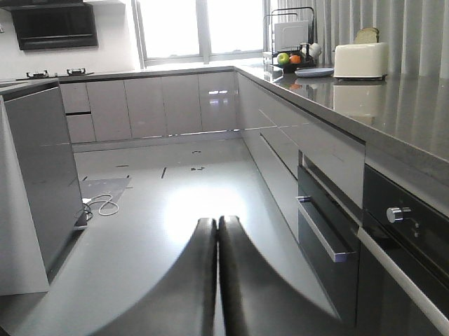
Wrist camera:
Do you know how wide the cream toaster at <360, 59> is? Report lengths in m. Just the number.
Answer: 0.143
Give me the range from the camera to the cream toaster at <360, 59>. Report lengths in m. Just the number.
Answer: 1.522
